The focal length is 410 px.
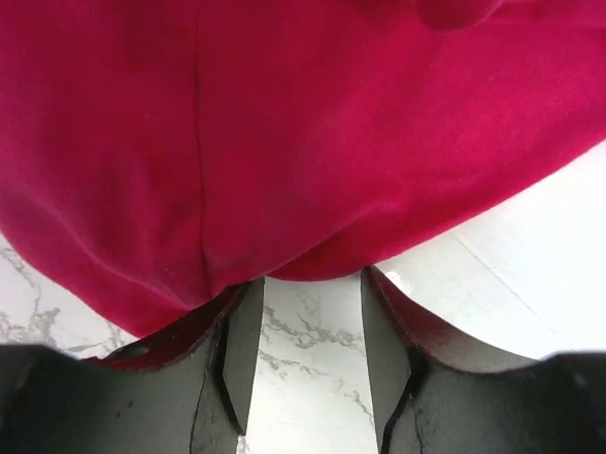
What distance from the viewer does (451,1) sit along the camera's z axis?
0.329ft

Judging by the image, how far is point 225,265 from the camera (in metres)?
0.13

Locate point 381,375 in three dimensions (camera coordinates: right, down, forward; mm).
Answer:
(21, 39, 105)

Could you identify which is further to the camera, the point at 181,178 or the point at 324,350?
the point at 324,350

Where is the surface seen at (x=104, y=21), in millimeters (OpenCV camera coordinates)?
(-54, -56, 110)

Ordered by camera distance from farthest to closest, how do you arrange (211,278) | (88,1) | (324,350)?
1. (324,350)
2. (211,278)
3. (88,1)

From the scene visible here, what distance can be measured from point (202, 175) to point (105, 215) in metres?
0.03

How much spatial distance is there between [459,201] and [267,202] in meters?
0.07

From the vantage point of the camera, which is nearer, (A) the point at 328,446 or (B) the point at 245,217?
(B) the point at 245,217

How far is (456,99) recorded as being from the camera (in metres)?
0.12

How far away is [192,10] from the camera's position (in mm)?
111

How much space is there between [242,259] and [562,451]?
10.7cm

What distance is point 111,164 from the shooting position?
0.404ft

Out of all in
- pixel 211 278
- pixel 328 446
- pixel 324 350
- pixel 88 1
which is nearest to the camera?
pixel 88 1

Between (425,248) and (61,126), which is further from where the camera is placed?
(425,248)

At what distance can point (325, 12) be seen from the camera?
0.361 feet

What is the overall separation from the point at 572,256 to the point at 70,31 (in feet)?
0.59

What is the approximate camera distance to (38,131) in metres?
0.12

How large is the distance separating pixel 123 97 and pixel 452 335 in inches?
4.32

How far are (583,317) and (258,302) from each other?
0.13 m

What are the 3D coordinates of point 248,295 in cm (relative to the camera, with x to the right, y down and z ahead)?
(-1.6, 2.0, 11.9)

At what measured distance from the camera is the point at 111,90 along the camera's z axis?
0.388 feet

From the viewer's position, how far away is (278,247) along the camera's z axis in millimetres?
133
